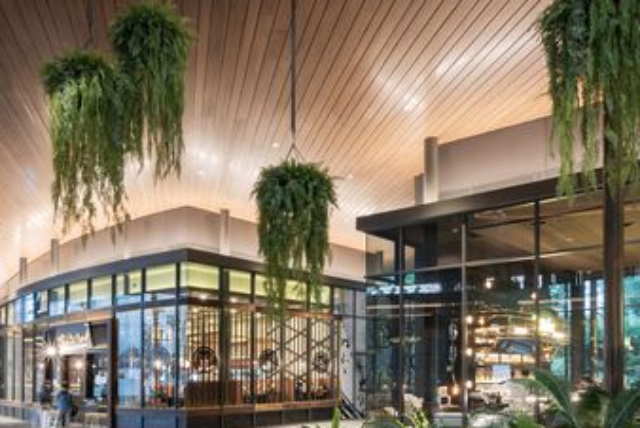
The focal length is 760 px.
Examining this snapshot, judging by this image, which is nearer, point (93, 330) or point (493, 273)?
point (493, 273)

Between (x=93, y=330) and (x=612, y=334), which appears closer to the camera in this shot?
(x=612, y=334)

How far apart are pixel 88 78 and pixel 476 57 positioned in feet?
18.8

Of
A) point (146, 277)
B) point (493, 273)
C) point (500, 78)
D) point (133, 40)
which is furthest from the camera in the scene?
point (146, 277)

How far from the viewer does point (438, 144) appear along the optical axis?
13.5 metres

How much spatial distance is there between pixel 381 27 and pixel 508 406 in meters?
6.71

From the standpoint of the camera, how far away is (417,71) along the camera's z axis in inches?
382

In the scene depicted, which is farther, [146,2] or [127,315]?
[127,315]

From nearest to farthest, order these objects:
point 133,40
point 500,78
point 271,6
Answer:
point 133,40 < point 271,6 < point 500,78

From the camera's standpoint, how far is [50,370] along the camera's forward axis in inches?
838

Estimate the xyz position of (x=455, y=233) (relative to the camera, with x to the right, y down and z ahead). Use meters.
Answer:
(2.21, 0.31, 13.03)

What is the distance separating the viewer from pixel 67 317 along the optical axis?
20.1 metres

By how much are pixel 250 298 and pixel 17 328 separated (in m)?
9.55

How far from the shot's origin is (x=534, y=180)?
12.0 metres

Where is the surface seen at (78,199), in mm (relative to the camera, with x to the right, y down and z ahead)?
(-1688, -99, 5137)

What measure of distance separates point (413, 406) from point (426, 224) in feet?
10.1

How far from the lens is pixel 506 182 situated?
12.8 meters

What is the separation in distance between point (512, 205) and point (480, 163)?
1220mm

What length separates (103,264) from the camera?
19.0 meters

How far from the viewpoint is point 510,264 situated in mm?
12288

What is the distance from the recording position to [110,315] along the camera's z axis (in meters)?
18.6

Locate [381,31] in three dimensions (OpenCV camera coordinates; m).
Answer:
(0.66, -2.04, 8.49)

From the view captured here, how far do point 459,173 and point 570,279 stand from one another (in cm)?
271
